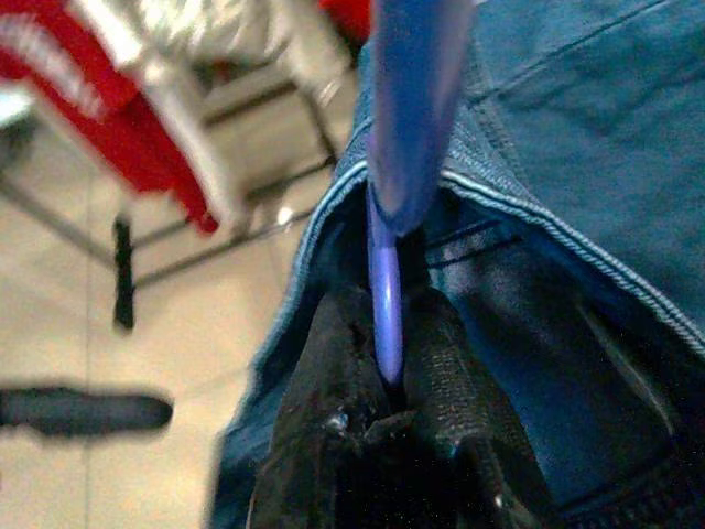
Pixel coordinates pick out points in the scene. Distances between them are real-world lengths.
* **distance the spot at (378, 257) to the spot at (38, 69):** 0.978 m.
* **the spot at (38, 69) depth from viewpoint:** 0.798 m.
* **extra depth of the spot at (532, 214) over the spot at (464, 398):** 0.022 m.
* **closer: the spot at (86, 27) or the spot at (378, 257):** The spot at (378, 257).
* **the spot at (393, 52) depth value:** 0.062 m.
